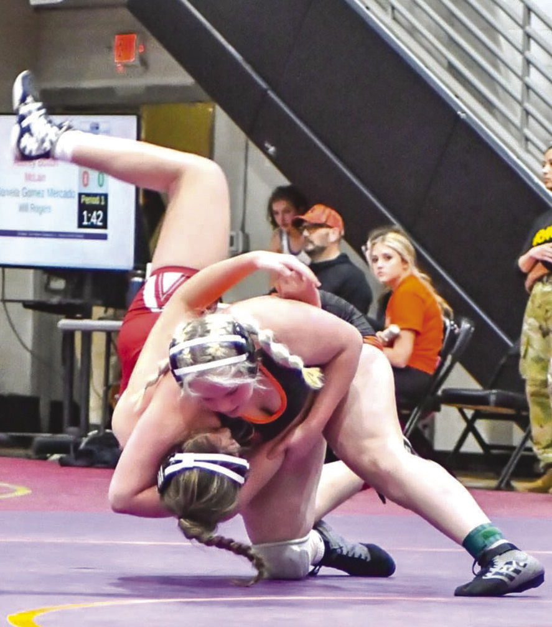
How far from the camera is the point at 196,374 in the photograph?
19.2 ft

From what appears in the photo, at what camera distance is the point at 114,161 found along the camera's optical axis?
7.91 metres

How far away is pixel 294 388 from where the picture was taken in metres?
6.41

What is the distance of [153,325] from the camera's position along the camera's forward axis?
781 centimetres

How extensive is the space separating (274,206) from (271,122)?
1.80 feet

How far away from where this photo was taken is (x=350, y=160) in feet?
47.7

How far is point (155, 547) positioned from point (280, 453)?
6.43ft

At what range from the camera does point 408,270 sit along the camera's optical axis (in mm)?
12875

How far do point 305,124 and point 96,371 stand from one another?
4.05m

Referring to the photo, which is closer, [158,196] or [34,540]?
[34,540]

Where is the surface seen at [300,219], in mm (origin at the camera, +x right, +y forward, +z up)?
(120, 13719, 463)

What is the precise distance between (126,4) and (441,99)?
277 cm

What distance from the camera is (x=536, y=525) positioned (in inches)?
393

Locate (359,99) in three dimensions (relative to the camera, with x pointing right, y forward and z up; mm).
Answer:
(432, 14375, 1111)

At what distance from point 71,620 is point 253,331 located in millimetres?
1105

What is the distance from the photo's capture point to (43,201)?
1568 centimetres

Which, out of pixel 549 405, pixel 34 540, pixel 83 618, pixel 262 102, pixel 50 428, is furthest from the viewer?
pixel 50 428

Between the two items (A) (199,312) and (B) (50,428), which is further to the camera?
(B) (50,428)

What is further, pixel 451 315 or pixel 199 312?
pixel 451 315

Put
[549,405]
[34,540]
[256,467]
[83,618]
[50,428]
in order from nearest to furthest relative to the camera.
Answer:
[83,618] → [256,467] → [34,540] → [549,405] → [50,428]

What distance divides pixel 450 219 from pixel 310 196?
0.97 meters

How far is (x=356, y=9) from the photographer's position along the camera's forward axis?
46.2ft

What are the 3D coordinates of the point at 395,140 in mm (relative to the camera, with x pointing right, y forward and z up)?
(615, 14266, 889)
